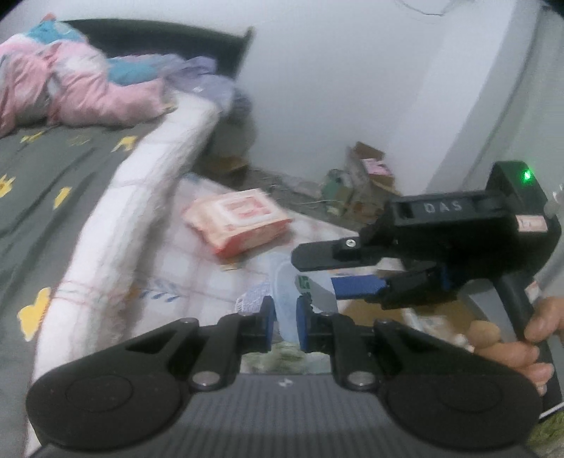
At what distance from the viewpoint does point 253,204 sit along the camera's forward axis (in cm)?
48.2

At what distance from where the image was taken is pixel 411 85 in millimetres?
1486

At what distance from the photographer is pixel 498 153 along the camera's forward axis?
1143 mm

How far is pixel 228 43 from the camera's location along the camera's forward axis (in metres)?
1.25

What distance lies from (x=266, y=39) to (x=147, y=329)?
1.71 meters

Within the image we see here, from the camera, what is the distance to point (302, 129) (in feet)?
5.61

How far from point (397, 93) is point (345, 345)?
1974 millimetres

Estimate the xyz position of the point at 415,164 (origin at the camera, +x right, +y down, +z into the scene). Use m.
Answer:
(0.867, -0.492, 1.529)

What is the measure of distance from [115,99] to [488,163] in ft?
6.15

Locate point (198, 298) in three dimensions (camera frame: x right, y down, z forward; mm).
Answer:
(-118, 82, 339)

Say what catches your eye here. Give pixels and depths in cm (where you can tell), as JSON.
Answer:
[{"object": "soft pale-blue tissue pack", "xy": [287, 299], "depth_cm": 13.6}, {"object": "grey sheet", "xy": [46, 176]}]

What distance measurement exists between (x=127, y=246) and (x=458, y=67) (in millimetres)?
1924

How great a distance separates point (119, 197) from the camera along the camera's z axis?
1.106 ft

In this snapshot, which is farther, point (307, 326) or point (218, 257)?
point (218, 257)

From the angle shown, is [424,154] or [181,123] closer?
[181,123]

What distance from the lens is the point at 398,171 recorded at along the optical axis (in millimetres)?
1685

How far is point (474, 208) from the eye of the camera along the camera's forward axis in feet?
0.29

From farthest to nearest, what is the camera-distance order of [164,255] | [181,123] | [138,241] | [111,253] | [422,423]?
1. [181,123]
2. [164,255]
3. [138,241]
4. [111,253]
5. [422,423]
